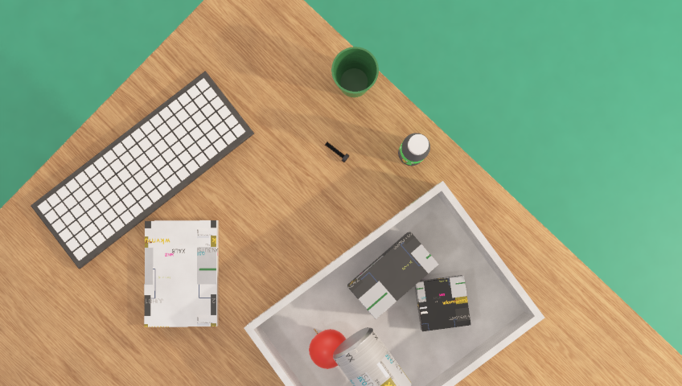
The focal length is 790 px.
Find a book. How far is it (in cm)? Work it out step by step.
Location: (182, 273)
Edges: (181, 220), (181, 326)
Size in pixels = 326 - 220 = 106 px
Physical size ≈ 16.9 cm
Depth = focal length * physical size / size in pixels = 790 * 16.9 / 106 = 126.0 cm
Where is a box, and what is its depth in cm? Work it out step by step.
Location: (392, 275)
Edges: (361, 302), (423, 248)
Size in pixels = sqrt((423 - 361)^2 + (302 - 248)^2) = 82 px
Physical size ≈ 12.6 cm
Depth = focal length * physical size / size in pixels = 790 * 12.6 / 82 = 121.4 cm
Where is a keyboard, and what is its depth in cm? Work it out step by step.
Location: (142, 170)
Edges: (54, 237), (229, 102)
Size in pixels = sqrt((229 - 54)^2 + (237 - 102)^2) = 221 px
Physical size ≈ 35.7 cm
Depth = focal length * physical size / size in pixels = 790 * 35.7 / 221 = 127.6 cm
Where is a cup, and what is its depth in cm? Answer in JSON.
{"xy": [355, 71], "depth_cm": 130.2}
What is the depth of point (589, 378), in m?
1.279
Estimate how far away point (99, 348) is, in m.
1.282
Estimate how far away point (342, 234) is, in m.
1.292
